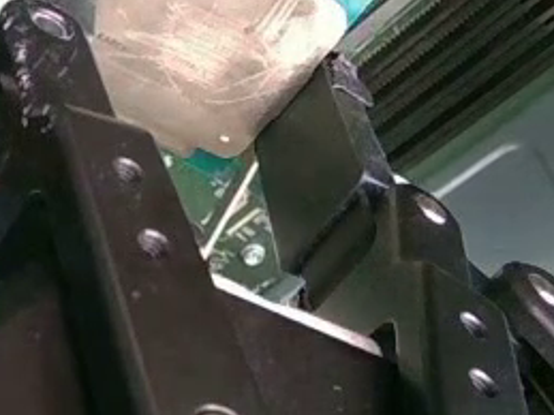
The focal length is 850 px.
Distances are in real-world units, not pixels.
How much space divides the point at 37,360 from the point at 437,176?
211mm

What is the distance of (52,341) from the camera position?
7.2cm

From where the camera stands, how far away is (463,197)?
0.261 m

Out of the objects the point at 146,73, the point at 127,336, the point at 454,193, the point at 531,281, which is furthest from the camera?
the point at 454,193

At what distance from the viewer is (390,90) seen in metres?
0.246

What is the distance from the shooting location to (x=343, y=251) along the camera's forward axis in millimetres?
127

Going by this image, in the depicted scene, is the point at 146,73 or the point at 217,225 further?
the point at 217,225

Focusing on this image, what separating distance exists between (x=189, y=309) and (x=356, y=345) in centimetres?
2.8

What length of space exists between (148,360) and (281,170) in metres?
0.082

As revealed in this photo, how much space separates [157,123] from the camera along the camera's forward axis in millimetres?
153

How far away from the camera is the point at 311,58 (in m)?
0.147

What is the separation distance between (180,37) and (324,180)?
3.4 cm

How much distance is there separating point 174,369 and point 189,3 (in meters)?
0.082

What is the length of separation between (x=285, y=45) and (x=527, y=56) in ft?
0.391

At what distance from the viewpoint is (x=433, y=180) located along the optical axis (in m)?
0.269

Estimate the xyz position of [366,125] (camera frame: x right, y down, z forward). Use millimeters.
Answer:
(14, -14, 141)

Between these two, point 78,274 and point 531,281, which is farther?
point 531,281

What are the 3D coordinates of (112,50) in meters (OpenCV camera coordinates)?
(-0.028, -0.027, 0.141)

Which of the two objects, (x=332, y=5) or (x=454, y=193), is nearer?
(x=332, y=5)

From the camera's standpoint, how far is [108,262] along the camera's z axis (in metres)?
0.074

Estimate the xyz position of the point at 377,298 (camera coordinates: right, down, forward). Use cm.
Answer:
(1.2, 1.1, 11.1)

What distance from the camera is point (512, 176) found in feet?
0.826

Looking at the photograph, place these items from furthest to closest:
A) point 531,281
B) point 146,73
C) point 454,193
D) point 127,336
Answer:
point 454,193 > point 146,73 > point 531,281 > point 127,336
